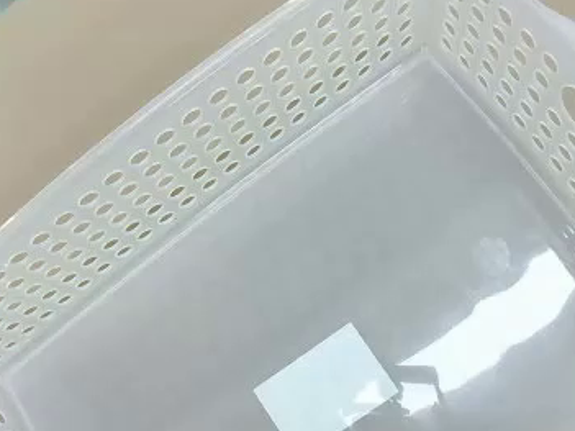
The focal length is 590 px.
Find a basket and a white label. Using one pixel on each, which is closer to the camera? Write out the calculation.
Basket: at (266, 99), depth ≈ 22.0 cm
White label: at (325, 390), depth ≈ 24.4 cm
Compare the depths: 22.0 < 24.4
Closer: basket
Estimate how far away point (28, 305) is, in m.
0.231
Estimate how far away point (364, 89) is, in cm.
25.7
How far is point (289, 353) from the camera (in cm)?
24.7
